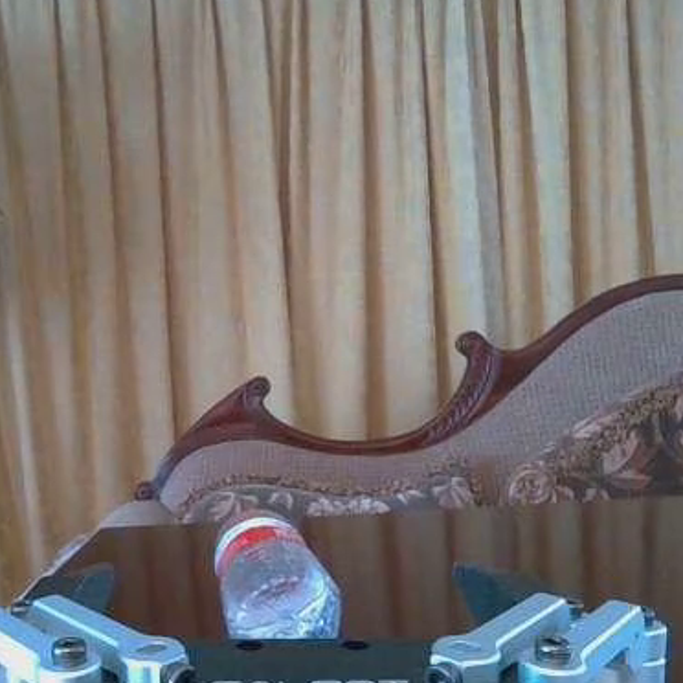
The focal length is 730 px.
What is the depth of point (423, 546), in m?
0.599
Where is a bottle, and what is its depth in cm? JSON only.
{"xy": [276, 577], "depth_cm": 40.2}
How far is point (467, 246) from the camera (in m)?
2.312
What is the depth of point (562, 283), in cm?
235.0
